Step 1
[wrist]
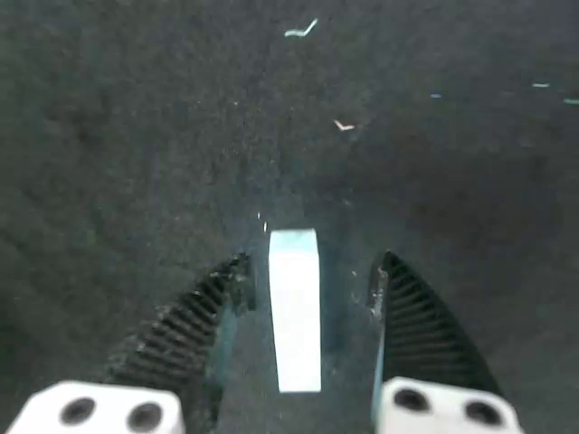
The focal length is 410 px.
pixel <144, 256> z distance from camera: 15.6 cm.
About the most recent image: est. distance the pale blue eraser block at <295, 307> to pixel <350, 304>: 3.0 cm.
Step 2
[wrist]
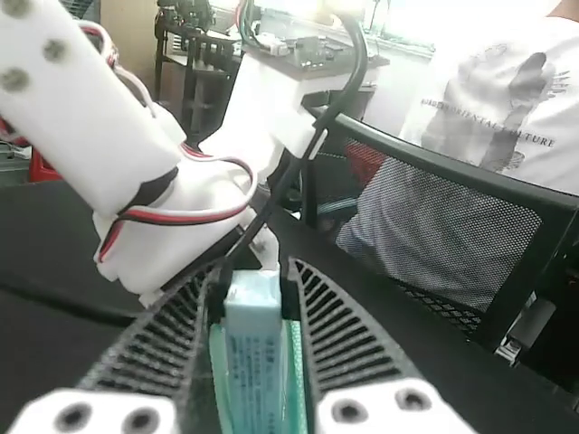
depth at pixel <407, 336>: 45.7 cm.
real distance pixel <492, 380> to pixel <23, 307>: 47.0 cm.
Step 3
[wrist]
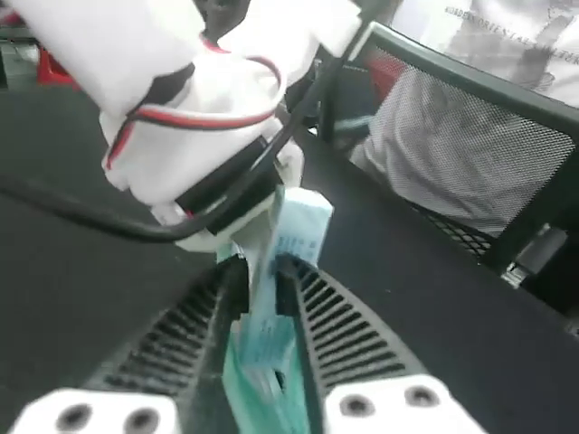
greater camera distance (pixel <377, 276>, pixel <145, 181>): Pixel <377, 276>.
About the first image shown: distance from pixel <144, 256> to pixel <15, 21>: 8.6 cm.
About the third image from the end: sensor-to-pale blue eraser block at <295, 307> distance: 14.4 cm.
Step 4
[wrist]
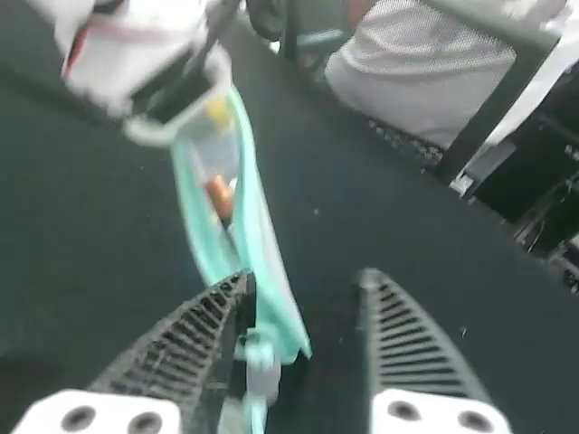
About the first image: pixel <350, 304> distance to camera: 16.3 cm.
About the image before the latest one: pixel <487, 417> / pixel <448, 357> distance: 5.4 cm.
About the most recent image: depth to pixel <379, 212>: 44.2 cm.
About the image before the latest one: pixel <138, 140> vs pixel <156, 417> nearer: Pixel <156, 417>.
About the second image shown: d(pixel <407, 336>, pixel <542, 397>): 14.0 cm.
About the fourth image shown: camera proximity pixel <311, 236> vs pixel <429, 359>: Pixel <429, 359>.
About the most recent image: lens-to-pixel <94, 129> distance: 42.1 cm.
